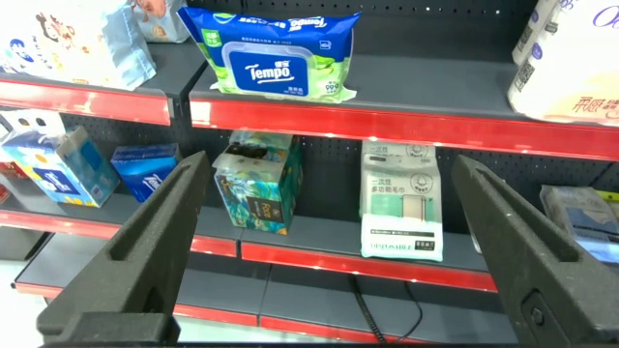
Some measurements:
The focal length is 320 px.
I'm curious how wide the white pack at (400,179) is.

Approx. 16.2 cm.

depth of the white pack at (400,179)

Approx. 69.1 cm.

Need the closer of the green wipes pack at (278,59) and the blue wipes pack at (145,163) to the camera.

The green wipes pack.

